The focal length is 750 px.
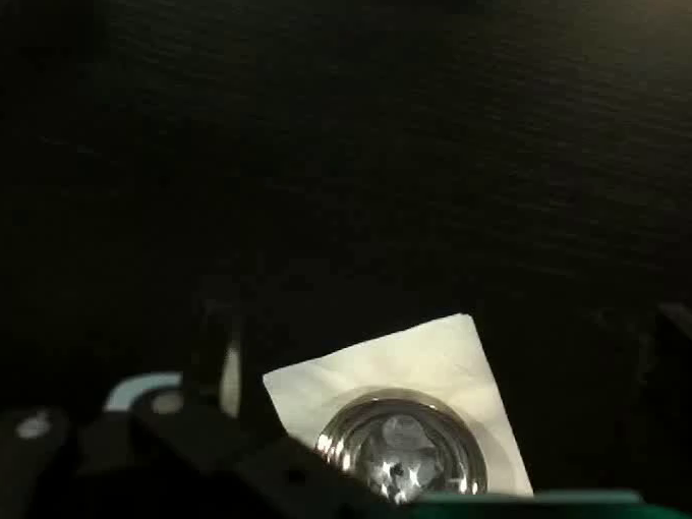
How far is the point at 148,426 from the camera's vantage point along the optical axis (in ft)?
0.353

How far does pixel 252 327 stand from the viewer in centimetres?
57.2

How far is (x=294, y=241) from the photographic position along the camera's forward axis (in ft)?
1.799

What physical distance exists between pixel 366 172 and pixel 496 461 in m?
0.240

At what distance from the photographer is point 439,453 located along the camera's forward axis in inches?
21.06

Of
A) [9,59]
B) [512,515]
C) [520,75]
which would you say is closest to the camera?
[512,515]

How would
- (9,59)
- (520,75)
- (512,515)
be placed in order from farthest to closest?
(9,59)
(520,75)
(512,515)

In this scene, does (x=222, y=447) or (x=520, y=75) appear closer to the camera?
(x=222, y=447)

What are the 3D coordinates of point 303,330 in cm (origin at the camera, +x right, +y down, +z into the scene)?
(-3.3, 5.4, 56.7)

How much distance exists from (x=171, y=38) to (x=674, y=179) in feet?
1.157

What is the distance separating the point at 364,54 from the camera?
19.92 inches

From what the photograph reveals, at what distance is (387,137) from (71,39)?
0.240 metres

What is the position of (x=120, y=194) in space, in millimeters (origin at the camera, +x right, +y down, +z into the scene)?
(-171, -49, 556)

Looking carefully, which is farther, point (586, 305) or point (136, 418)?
point (586, 305)

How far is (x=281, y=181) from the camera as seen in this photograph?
1.762 feet

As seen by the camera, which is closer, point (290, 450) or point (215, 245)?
point (290, 450)

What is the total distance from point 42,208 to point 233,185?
157 millimetres

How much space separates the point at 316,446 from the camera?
0.585 m

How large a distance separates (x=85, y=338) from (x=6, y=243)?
3.88 inches

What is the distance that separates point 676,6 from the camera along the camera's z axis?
1.558 ft

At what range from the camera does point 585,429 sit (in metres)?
0.560

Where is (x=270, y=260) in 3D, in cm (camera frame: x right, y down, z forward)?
(-5.7, 0.0, 55.5)

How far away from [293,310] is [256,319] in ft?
0.098
